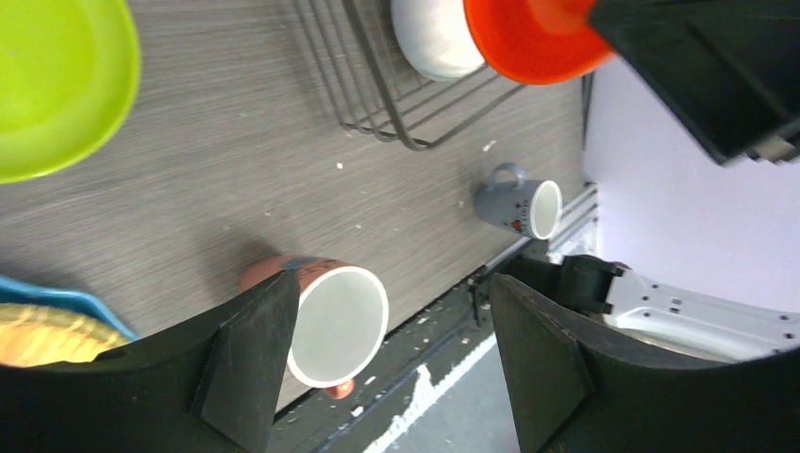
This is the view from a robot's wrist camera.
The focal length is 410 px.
Sweeping sideways from the photo's centre, which direction gets you to the lime-green plate seen at column 71, row 66 before you hit the edge, right or left?
A) right
B) left
B
Which way should I slide the picture under the crop box to centre the orange bowl seen at column 540, row 44, left or right?
A) left
B) right
A
